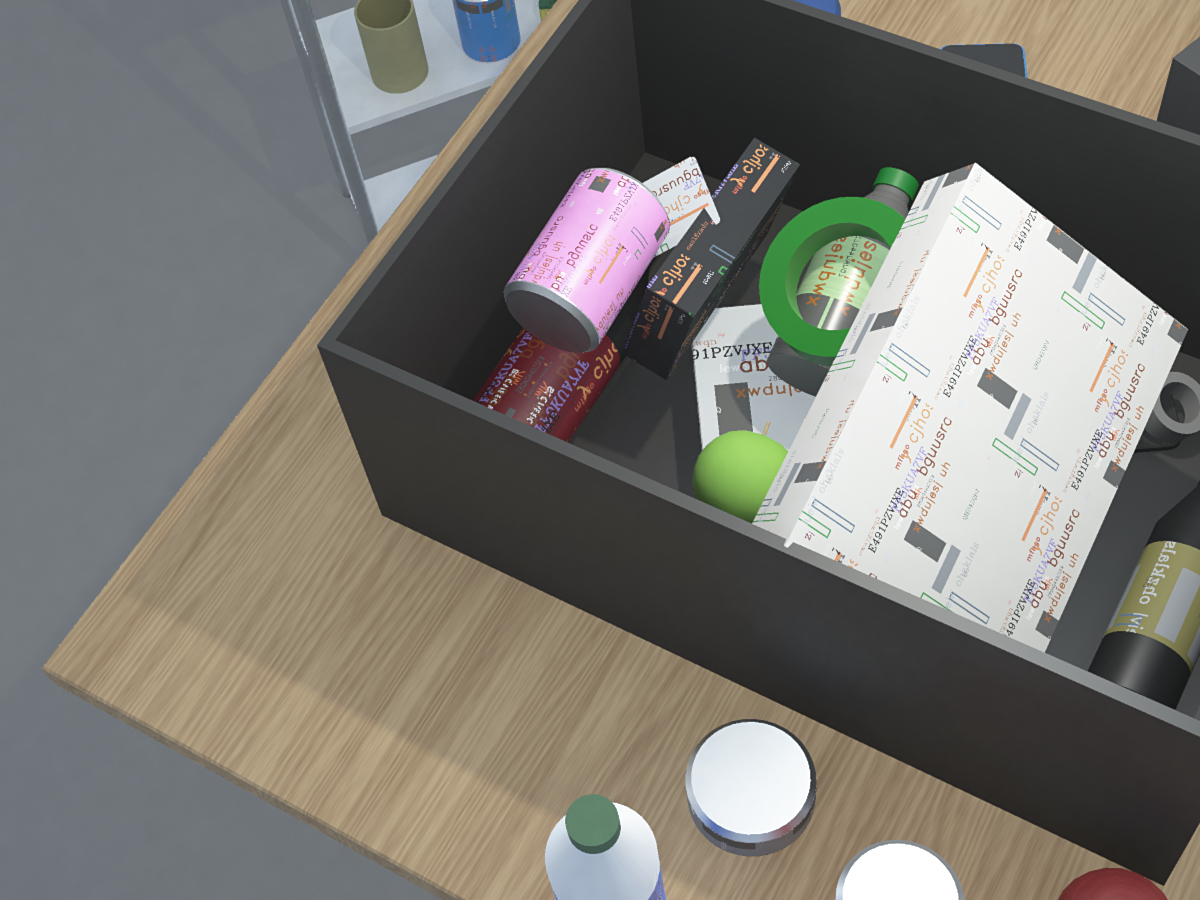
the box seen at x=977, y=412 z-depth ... 4 ft
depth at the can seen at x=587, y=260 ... 4 ft
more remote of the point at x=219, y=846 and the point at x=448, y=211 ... The point at x=219, y=846
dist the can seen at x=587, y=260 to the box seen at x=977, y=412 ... 1 ft
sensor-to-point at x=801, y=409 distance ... 4 ft
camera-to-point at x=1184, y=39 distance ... 5 ft
